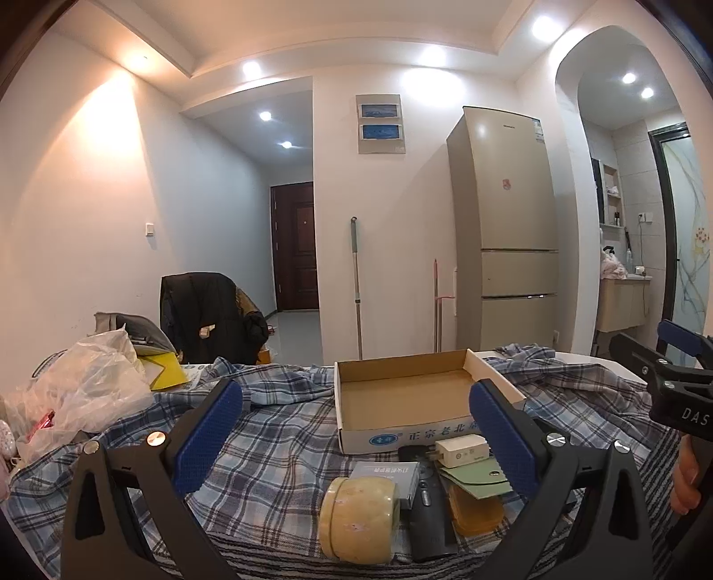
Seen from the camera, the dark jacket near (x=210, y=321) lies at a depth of 137.3 cm.
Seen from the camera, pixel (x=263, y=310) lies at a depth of 395.5 cm.
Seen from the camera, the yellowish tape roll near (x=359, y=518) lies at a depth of 13.2 cm.
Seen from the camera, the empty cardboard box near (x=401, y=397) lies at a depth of 39.7 cm.
